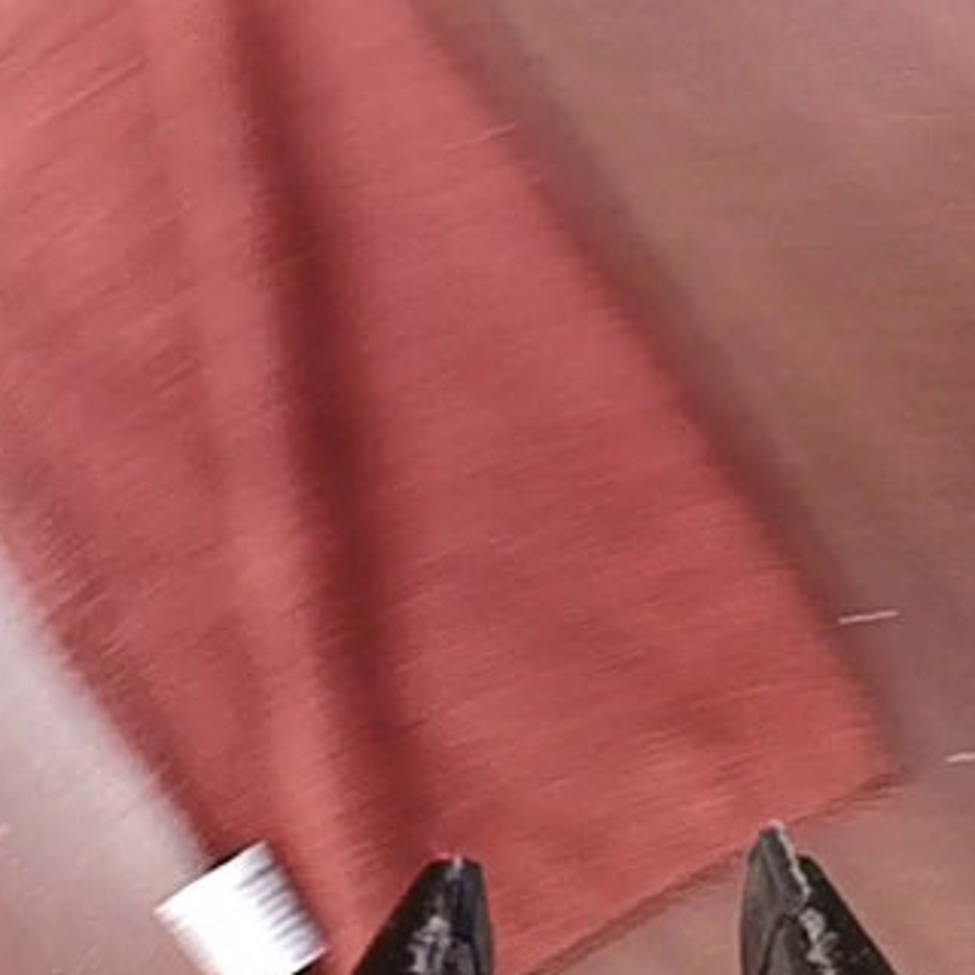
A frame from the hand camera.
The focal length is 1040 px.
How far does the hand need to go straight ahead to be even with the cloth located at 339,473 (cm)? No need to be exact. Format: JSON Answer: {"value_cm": 11}
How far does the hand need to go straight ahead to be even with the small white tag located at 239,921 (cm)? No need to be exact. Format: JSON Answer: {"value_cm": 5}
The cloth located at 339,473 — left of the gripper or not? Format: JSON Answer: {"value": true}
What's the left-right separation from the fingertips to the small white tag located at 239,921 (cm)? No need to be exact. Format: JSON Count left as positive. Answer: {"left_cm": 7}
